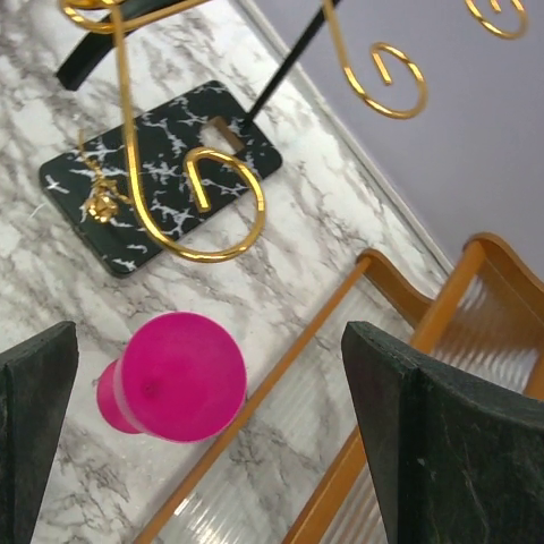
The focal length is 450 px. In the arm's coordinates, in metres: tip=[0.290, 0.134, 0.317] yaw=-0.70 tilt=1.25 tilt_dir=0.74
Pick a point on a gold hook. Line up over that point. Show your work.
Gold hook: at (521, 28)
Going straight down, the gripper lands at: (128, 377)
Gap right in the image: about 0.241 m
Gap up in the image: about 0.240 m
Image right, in the arm's axes = (cos(yaw), sin(yaw)) = (cos(-0.70), sin(-0.70)) = (0.765, -0.644)
Image up, in the arm's axes = (-sin(yaw), cos(yaw)) = (0.644, 0.765)
Move = gap right * image right + gap up * image up = 0.241 * (0.765, -0.644) + 0.240 * (0.644, 0.765) = (0.339, 0.028) m
Target = tip + move = (0.290, 0.134) + (0.339, 0.028) = (0.629, 0.162) m
Distance to move = sqrt(0.339^2 + 0.028^2) = 0.340 m
Lined up before moving (within 0.02 m)? 0.340 >= 0.02, so no
